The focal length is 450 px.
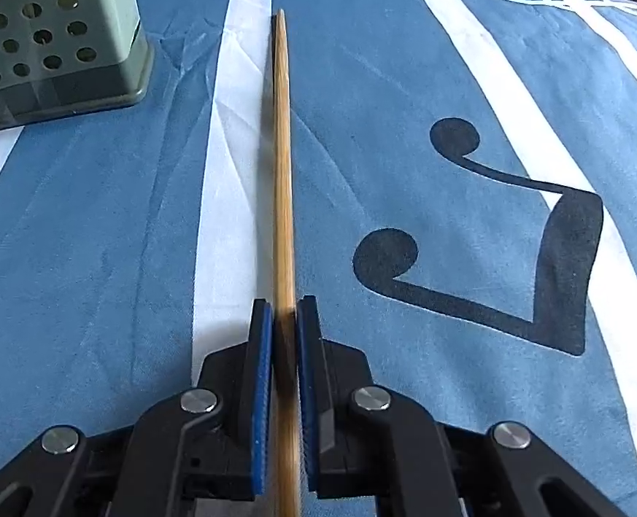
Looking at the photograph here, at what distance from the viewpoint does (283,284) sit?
0.447 ft

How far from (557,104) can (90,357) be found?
0.23 m

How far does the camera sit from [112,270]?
144mm

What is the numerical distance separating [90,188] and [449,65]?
184mm

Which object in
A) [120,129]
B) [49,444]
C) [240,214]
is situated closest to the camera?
[49,444]

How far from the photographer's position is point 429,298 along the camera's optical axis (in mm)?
140

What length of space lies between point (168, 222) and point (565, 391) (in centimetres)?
14.6

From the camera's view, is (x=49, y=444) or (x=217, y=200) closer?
(x=49, y=444)

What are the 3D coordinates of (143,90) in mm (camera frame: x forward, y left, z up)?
(196, 85, 80)

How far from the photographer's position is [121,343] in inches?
5.09

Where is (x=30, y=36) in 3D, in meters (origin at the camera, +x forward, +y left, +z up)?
(0.152, 0.128, 0.095)

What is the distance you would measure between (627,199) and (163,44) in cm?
25.2

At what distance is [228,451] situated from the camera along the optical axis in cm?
7.5

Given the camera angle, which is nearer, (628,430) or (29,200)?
(628,430)

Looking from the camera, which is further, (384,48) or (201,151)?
(384,48)

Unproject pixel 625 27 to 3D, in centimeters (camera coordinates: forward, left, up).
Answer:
(26.4, -25.3, 17.3)

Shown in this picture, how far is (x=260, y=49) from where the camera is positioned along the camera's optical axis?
0.22m

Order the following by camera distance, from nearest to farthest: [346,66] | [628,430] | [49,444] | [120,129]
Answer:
[49,444]
[628,430]
[120,129]
[346,66]

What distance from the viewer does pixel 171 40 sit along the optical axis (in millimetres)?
225

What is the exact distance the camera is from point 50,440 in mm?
66

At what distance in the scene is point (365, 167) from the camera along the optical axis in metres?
0.17

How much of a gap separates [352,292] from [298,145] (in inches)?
2.75

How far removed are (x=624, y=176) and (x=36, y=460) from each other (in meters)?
0.23
